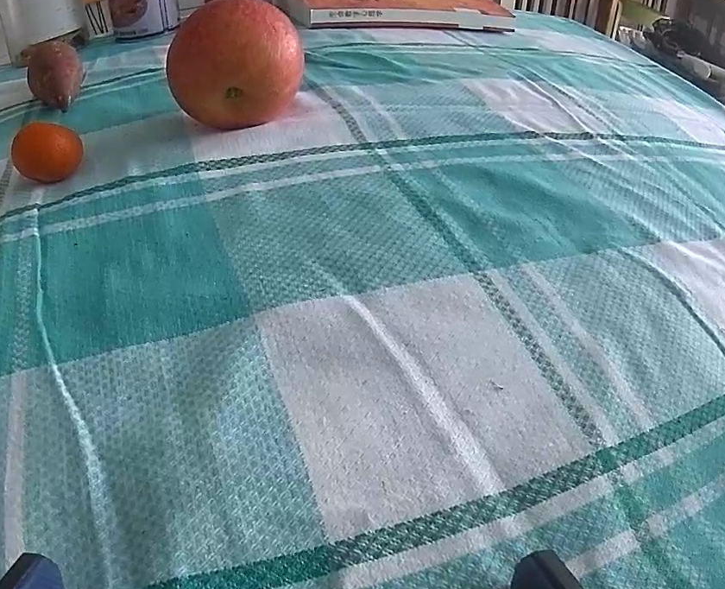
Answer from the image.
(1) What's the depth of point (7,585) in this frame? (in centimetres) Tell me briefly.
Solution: Seen from the camera, point (7,585) lies at a depth of 7.2 cm.
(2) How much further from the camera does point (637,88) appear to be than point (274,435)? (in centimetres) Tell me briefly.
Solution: From the viewpoint, point (637,88) is farther than point (274,435) by approximately 27.9 cm.
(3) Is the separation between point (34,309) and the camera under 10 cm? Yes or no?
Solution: No.
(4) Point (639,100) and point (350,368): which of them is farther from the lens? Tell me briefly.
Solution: Of point (639,100) and point (350,368), the one sitting further away is point (639,100).
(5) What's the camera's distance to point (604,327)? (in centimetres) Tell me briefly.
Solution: The camera sees point (604,327) at a depth of 17.0 cm.
